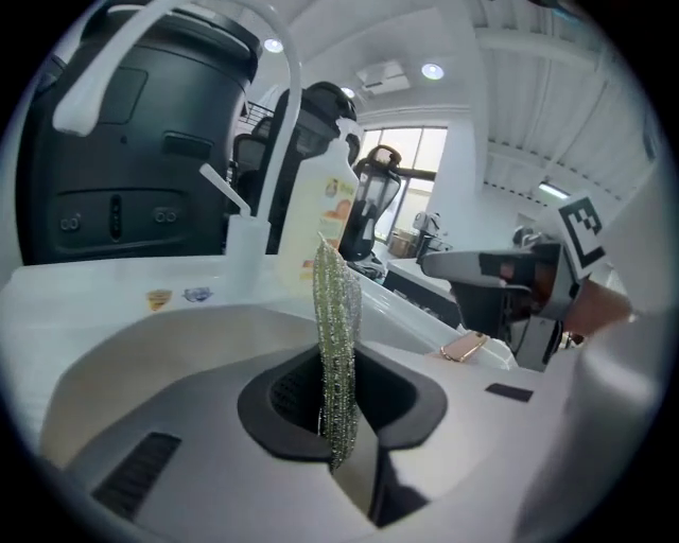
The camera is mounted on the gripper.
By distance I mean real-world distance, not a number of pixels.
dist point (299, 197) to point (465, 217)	428 cm
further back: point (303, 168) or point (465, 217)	Point (465, 217)
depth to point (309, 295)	29 cm
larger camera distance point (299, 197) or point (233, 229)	Point (299, 197)
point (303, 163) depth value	22 cm
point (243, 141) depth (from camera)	79 cm
